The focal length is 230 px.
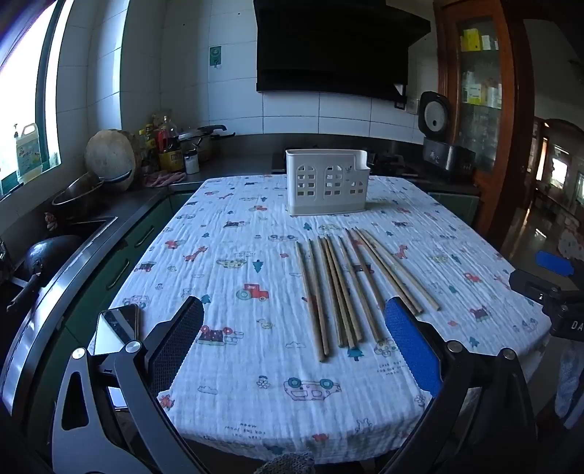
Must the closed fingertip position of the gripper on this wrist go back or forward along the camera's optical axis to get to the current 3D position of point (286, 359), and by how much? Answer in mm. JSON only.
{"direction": "forward", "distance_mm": 87}

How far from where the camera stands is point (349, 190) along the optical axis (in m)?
0.504

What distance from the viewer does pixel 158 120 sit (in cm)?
99.7

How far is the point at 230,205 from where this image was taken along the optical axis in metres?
0.574

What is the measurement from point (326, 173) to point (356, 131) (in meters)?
0.982

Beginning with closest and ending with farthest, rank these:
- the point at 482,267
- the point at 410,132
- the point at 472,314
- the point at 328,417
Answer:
1. the point at 328,417
2. the point at 472,314
3. the point at 482,267
4. the point at 410,132

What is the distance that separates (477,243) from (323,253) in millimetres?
392

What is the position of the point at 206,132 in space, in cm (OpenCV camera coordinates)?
(-46.1, -54.3, 103.1)

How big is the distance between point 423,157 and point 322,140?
0.619 metres

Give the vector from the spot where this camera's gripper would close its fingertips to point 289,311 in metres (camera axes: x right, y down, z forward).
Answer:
(-0.006, 0.063, 0.148)

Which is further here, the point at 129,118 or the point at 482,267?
the point at 129,118

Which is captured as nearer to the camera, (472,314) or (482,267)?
(472,314)

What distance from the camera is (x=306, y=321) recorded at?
0.266 m

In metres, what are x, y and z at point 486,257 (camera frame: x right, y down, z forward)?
(0.427, 0.048, 0.365)

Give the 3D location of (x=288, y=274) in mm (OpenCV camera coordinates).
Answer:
(-9, 60, 341)

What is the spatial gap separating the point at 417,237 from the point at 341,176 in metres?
0.215

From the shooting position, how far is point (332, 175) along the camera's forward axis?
478mm

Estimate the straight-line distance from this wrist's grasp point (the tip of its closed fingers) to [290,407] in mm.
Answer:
134

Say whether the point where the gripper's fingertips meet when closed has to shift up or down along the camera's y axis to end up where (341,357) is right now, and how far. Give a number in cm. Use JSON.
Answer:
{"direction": "down", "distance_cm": 9.9}

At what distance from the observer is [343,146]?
1.273 metres

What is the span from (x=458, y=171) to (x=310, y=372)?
4.071 ft

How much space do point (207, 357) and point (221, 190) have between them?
0.557 m

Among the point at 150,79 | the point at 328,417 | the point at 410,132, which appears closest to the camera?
the point at 328,417

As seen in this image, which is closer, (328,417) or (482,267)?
(328,417)

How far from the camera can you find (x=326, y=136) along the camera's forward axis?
1.240m

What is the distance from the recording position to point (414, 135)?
126.3 centimetres

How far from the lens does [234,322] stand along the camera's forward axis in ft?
0.852
